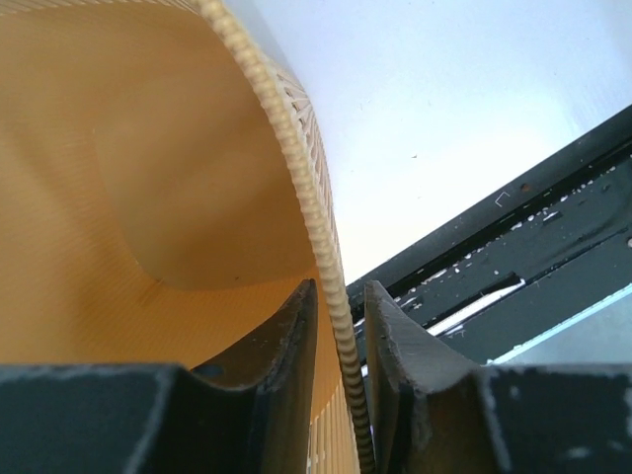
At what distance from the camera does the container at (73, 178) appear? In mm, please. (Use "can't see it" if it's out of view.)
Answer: around 345 mm
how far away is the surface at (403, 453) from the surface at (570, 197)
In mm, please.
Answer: around 389 mm
